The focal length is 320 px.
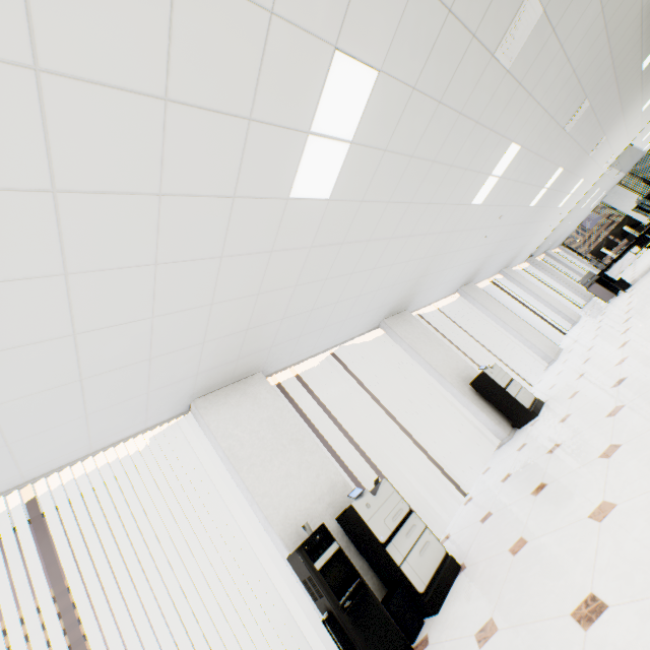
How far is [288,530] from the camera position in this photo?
10.4 ft

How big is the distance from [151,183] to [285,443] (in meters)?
3.01

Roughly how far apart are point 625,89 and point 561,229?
1020cm

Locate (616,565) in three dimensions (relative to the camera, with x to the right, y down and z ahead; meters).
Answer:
(1.49, 1.23, 1.66)

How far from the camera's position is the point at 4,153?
1.38m

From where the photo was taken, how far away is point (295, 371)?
17.4 feet

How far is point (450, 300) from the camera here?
31.5ft

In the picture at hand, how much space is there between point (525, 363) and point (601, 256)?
3.38 m

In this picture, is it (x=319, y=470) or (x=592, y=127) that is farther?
(x=592, y=127)

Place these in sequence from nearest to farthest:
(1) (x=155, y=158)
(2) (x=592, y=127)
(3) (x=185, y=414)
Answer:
1. (1) (x=155, y=158)
2. (3) (x=185, y=414)
3. (2) (x=592, y=127)

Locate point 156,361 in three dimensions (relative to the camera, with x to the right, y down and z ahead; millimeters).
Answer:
(-1503, 322, 2906)

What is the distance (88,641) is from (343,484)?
363 feet

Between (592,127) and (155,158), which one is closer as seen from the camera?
(155,158)

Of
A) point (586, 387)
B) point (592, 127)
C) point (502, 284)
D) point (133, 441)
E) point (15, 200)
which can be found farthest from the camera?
point (502, 284)

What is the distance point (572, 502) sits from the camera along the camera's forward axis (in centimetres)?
244

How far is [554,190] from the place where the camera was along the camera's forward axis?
886 centimetres

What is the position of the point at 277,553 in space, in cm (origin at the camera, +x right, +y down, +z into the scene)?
(-47, 225, 321)

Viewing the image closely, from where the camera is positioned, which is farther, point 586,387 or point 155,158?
point 586,387

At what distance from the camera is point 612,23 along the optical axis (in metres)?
4.34

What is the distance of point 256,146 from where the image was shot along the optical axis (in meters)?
2.12

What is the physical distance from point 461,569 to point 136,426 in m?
3.45

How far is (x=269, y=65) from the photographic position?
1838 mm

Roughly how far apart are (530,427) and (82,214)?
5966 millimetres
